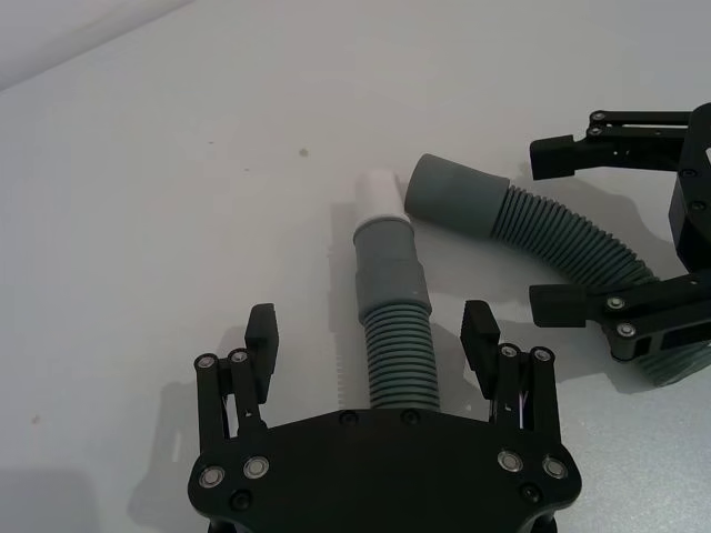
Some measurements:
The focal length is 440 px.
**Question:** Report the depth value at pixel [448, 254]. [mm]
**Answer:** The camera is 160 mm from pixel [448, 254].

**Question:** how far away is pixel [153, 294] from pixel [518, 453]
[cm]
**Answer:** ~11.3 cm

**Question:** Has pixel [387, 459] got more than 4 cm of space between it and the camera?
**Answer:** Yes

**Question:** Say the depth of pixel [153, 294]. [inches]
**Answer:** Around 5.4 in.

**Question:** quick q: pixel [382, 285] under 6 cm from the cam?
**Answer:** No

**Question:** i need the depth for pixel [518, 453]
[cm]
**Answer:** About 8.7 cm.

